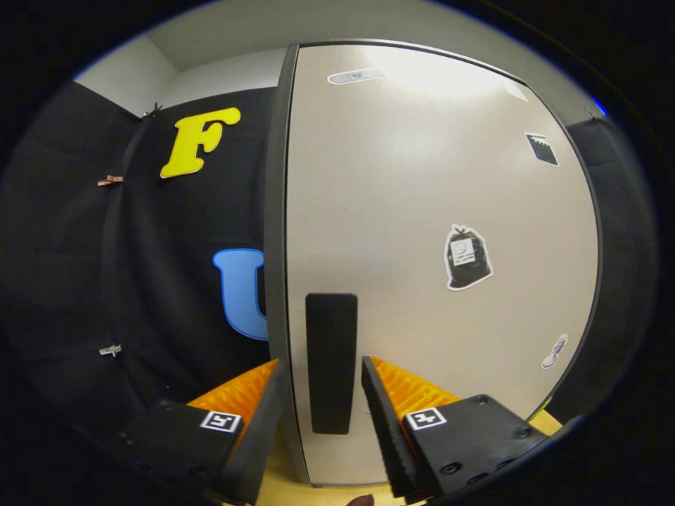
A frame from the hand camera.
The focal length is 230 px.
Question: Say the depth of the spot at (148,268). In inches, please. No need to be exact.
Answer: About 23 in

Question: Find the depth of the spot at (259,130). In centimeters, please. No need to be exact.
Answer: About 69 cm

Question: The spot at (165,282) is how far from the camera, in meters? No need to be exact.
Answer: About 0.59 m

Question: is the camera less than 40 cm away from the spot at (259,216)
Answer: No

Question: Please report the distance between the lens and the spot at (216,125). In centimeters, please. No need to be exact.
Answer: About 67 cm

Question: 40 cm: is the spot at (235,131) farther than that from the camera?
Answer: Yes

